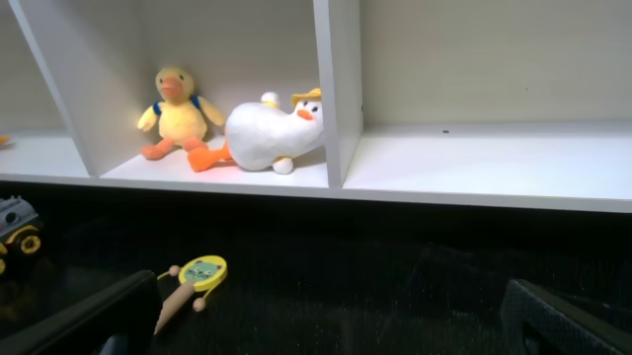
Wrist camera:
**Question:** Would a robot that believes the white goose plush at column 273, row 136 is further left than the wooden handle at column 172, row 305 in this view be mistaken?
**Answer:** yes

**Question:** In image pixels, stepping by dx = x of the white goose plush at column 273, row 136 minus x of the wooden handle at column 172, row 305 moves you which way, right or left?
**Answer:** right

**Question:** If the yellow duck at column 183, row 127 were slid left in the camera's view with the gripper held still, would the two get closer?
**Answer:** no

